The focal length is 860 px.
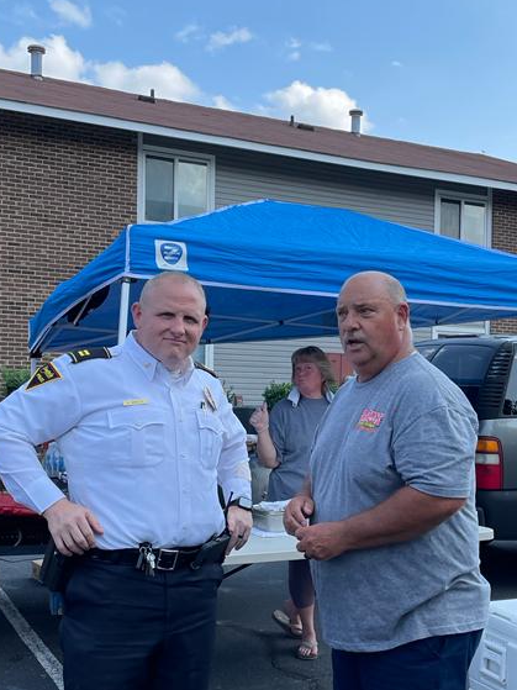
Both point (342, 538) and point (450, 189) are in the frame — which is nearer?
point (342, 538)

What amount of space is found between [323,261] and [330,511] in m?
2.77

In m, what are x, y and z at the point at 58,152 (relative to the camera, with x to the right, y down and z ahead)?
(-2.97, -2.86, 13.51)

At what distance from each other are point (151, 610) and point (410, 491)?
0.82 metres

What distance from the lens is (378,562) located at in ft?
7.33

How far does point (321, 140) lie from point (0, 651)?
13054 mm

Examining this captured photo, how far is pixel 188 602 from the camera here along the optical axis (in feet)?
8.05

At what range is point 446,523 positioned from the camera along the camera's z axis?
7.35 ft

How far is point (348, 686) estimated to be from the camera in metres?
2.40

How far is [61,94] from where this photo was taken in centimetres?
1506

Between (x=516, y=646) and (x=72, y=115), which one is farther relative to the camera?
(x=72, y=115)

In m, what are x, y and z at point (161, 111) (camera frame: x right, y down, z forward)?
(-1.68, -4.06, 15.75)

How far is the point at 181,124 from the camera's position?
14357mm

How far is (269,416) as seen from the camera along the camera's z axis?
5268 mm

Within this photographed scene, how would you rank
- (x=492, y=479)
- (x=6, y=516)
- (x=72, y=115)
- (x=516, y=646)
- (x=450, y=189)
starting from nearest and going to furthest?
1. (x=516, y=646)
2. (x=6, y=516)
3. (x=492, y=479)
4. (x=72, y=115)
5. (x=450, y=189)

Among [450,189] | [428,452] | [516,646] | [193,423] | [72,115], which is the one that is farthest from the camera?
[450,189]

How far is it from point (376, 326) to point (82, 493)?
0.96 meters

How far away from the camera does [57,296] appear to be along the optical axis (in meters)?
7.28

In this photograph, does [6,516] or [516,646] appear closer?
[516,646]

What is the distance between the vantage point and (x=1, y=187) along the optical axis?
13105 millimetres

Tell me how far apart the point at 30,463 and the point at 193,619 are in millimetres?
645

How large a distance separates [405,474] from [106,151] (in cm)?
1238

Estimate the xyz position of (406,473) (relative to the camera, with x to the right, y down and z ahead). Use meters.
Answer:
(0.38, 0.33, 2.16)
